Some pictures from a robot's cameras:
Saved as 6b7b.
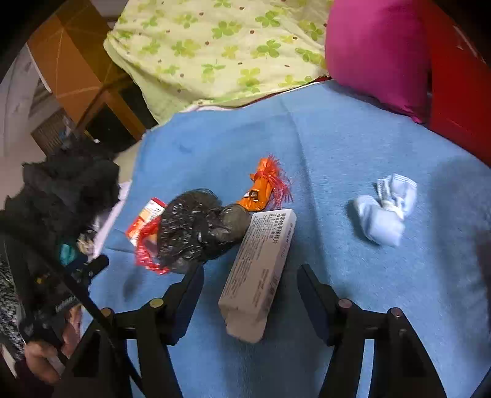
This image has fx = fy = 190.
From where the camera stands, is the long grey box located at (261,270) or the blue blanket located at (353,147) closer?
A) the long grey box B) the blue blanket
A
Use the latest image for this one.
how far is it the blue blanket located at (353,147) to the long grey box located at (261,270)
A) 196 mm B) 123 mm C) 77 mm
A
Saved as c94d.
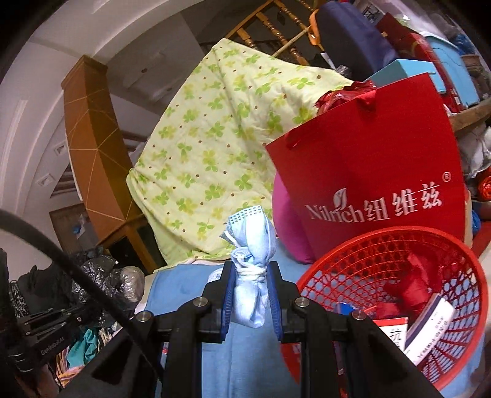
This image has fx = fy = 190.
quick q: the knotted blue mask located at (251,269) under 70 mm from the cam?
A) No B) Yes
A
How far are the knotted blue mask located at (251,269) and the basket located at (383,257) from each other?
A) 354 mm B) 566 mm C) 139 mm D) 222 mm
D
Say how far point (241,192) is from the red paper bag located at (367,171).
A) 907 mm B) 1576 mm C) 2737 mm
A
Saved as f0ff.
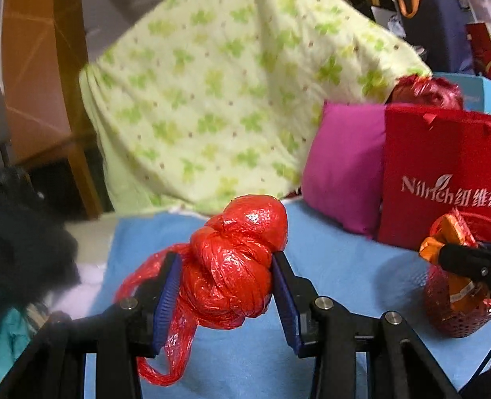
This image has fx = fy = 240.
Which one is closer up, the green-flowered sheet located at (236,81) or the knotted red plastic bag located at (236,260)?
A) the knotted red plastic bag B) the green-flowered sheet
A
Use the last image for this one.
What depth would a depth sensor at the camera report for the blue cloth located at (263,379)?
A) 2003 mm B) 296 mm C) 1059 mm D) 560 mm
B
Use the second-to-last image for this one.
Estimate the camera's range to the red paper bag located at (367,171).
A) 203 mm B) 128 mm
A
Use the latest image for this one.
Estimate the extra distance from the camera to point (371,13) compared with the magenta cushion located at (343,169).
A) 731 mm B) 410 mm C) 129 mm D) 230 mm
B
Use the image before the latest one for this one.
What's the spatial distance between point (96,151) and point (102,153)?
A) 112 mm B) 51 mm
B
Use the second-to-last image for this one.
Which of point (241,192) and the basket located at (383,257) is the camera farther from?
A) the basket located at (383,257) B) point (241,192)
B
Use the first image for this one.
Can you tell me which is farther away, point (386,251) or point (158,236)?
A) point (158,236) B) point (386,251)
A
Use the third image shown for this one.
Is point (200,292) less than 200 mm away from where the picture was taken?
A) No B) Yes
B
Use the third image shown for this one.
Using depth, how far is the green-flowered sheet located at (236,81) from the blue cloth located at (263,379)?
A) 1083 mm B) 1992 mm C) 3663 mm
A
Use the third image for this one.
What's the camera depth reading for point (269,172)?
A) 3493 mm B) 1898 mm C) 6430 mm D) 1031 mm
D
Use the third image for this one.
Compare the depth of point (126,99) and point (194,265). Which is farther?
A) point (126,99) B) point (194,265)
A
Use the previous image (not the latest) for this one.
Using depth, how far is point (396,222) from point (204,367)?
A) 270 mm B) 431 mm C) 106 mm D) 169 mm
B
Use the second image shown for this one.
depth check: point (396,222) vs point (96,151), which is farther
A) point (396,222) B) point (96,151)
B
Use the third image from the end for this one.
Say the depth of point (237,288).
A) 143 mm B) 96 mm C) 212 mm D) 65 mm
A
